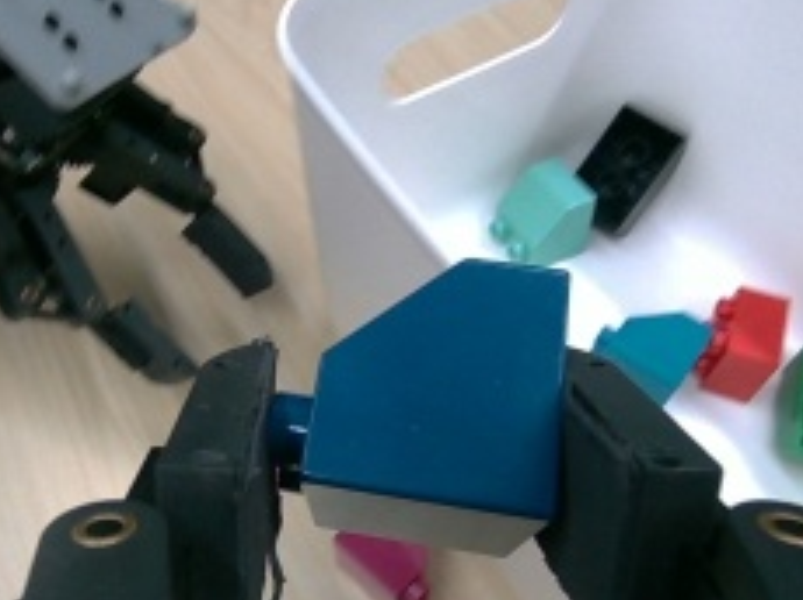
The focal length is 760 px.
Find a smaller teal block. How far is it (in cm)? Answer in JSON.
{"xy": [542, 221], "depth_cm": 32.6}
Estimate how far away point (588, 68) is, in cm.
31.9
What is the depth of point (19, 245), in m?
0.250
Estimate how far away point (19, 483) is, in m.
0.306
